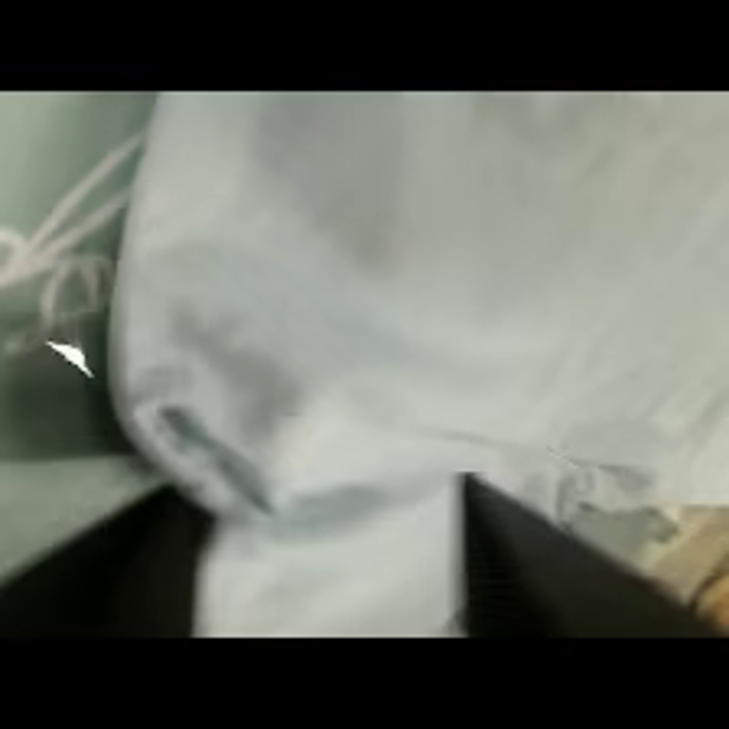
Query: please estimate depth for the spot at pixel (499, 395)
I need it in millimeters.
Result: Roughly 244 mm.
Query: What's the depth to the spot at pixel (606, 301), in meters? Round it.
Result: Estimated at 0.24 m.
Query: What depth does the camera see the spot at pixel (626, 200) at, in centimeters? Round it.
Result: 21 cm, roughly.
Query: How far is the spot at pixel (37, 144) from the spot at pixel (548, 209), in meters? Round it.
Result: My estimate is 0.12 m.
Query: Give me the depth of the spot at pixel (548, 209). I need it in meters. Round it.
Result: Depth: 0.19 m.
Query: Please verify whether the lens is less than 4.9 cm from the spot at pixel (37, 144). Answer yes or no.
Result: no
